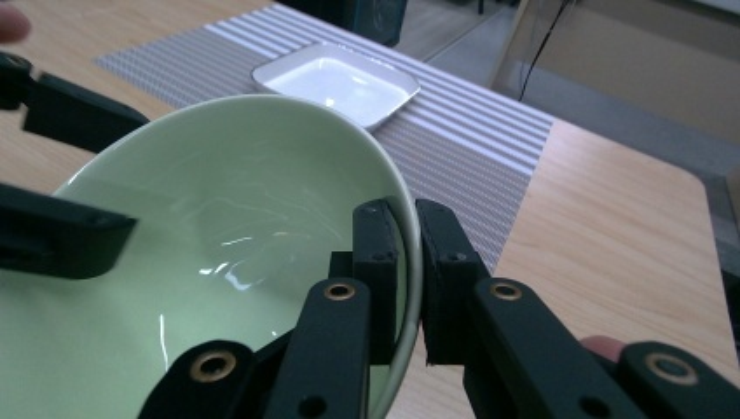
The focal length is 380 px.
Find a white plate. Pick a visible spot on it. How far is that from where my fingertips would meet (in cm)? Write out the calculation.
Where the fingertips would meet: at (399, 231), depth ≈ 11.2 cm
White plate: at (325, 74), depth ≈ 45.4 cm
Forward = object depth − fingertip depth = 45.4 − 11.2 = 34.2 cm
Right of the fingertips ≈ -6.1 cm
Down from the fingertips ≈ -16.8 cm
Straight-line distance = √(forward² + right² + down²) = √(34.2² + (-6.1)² + (-16.8)²) = 38.6 cm
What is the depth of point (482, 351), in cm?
6.7
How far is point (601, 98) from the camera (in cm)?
221.0
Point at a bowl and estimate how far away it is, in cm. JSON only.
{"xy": [243, 177], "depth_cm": 13.4}
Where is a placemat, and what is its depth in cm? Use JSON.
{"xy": [463, 137], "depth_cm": 41.2}
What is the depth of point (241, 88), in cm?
40.5
